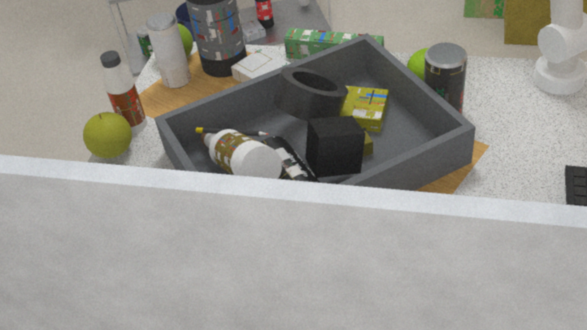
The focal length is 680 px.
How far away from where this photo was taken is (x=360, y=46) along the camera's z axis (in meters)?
1.194

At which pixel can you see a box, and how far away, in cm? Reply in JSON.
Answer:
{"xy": [334, 146], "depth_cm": 96.8}

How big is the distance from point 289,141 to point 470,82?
341mm

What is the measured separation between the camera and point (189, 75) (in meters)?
1.263

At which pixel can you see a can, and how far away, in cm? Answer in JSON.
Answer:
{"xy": [446, 72], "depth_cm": 104.4}

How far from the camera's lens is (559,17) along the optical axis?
3.515 feet

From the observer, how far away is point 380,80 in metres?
1.198

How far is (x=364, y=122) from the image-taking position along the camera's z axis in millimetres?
1114

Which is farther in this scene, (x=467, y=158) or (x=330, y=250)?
(x=467, y=158)

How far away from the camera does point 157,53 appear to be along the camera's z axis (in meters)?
1.211

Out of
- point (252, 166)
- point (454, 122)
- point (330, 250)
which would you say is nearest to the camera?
point (330, 250)

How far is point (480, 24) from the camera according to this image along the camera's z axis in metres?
2.495

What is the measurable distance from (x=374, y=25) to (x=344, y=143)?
168.1cm

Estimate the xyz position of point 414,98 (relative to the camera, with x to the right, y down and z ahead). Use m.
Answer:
(0.198, -0.109, 1.112)

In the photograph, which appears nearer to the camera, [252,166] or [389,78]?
[252,166]

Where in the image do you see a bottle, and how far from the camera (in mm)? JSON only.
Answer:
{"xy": [123, 91], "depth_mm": 1125}

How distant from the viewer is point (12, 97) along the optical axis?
246.7 cm

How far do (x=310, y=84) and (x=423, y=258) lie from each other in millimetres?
638

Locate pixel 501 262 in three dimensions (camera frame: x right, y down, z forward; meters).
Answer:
(0.156, 0.073, 0.507)

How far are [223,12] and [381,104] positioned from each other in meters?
0.317
